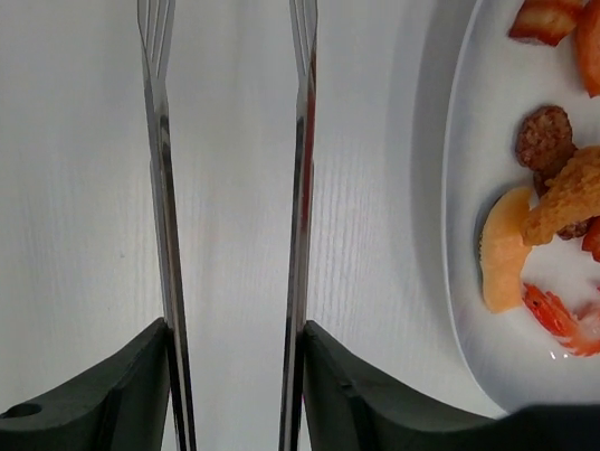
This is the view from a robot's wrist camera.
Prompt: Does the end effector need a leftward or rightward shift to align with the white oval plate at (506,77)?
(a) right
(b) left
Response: a

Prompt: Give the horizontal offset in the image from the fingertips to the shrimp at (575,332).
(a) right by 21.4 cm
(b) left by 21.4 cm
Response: a

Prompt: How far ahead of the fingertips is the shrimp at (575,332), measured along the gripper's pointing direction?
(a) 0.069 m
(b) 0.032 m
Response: a

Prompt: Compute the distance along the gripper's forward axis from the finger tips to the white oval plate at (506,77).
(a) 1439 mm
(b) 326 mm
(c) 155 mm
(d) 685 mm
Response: c

